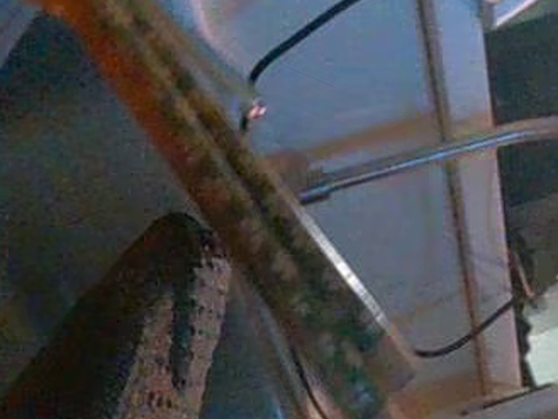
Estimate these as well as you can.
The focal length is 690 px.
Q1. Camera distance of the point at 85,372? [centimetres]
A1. Roughly 6.9cm.

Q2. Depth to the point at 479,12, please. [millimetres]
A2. Maybe 495mm.

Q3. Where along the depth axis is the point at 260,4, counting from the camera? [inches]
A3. Approximately 19.6in.

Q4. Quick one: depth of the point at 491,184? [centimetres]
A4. The point at 491,184 sits about 59.8cm away.

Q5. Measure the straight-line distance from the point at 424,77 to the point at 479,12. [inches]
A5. Looks like 2.6in.

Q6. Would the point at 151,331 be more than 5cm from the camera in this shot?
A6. yes

